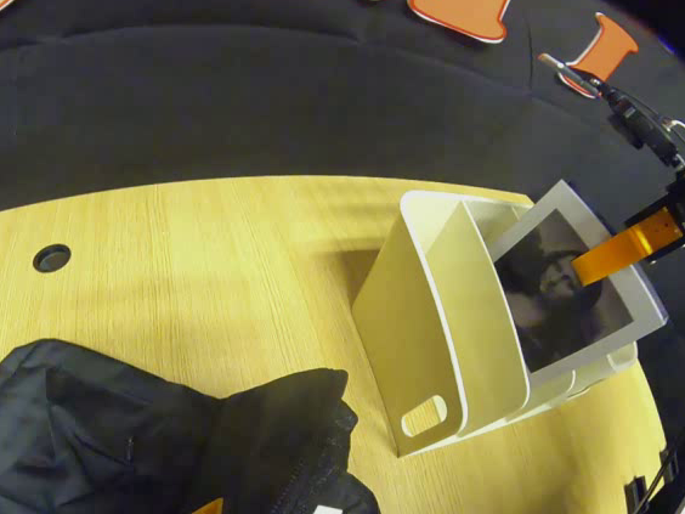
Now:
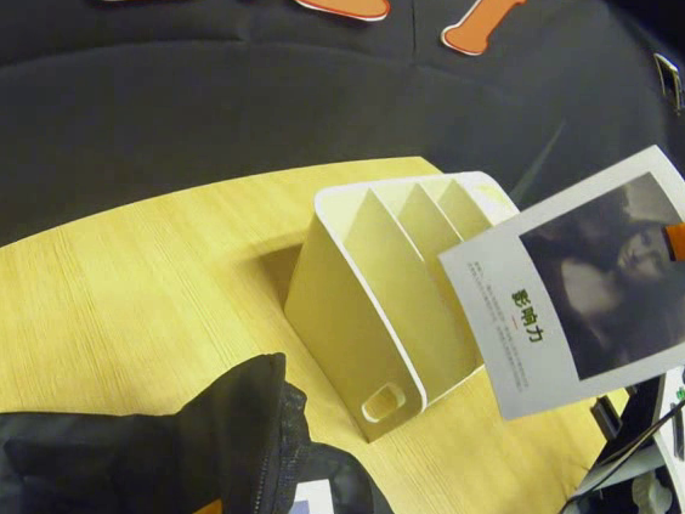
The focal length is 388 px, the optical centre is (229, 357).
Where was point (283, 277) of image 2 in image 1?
[358, 275]
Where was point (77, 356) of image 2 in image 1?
[140, 305]
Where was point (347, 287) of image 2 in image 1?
[414, 287]
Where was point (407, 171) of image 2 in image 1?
[503, 196]
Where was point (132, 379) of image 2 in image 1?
[186, 337]
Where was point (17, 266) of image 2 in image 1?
[108, 210]
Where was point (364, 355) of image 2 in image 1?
[415, 359]
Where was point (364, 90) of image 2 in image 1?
[476, 111]
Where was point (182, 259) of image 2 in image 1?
[267, 237]
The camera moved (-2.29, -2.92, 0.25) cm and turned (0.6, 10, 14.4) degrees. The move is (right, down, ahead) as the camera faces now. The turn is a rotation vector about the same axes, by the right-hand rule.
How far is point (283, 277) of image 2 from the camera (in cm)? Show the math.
In image 1: (358, 275)
Lens distortion: too large to triangulate
Depth by eye ~ 55.8 cm
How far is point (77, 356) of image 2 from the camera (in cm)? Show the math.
In image 1: (140, 305)
Lens distortion: too large to triangulate
Depth by eye ~ 46.4 cm
